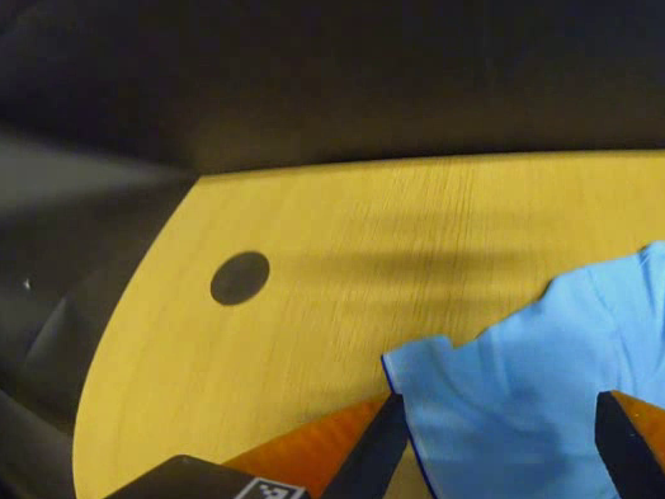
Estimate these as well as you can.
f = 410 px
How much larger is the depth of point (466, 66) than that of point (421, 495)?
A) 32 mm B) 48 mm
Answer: B) 48 mm
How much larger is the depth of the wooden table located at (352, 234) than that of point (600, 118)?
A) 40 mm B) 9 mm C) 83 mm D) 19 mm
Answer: C) 83 mm
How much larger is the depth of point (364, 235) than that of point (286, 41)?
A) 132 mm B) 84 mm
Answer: B) 84 mm
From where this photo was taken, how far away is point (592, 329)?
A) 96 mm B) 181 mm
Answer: B) 181 mm
